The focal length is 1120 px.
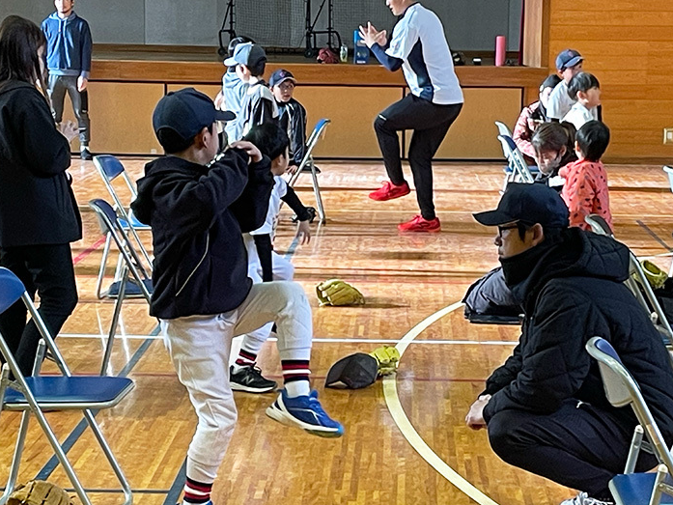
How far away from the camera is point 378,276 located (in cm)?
749

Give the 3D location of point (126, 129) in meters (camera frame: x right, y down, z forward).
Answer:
(-2.48, -1.45, 13.30)

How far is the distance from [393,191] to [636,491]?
6.68 m

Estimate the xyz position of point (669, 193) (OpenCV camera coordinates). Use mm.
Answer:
(3372, -596, 11285)

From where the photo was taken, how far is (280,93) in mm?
8672

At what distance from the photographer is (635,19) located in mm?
13212

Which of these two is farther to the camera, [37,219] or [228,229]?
[37,219]

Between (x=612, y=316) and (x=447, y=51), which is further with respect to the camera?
(x=447, y=51)

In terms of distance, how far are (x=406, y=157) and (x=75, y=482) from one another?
33.4ft

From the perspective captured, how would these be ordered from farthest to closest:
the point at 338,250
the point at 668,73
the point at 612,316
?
the point at 668,73 > the point at 338,250 > the point at 612,316

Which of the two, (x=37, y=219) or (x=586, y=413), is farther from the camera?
(x=37, y=219)

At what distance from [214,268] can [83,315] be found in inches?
128

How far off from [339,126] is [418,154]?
475 cm

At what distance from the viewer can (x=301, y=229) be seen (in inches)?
210

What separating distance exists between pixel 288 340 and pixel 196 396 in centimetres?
33

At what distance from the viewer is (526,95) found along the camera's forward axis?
13314mm

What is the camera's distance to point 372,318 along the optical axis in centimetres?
643

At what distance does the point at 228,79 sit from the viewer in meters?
8.50

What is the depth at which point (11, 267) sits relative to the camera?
15.2 feet

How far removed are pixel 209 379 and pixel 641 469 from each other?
4.38ft

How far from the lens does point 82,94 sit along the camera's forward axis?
12899mm

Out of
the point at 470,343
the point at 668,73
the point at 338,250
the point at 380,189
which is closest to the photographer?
the point at 470,343

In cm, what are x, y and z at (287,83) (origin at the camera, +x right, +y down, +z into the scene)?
(-38, -130, 866)
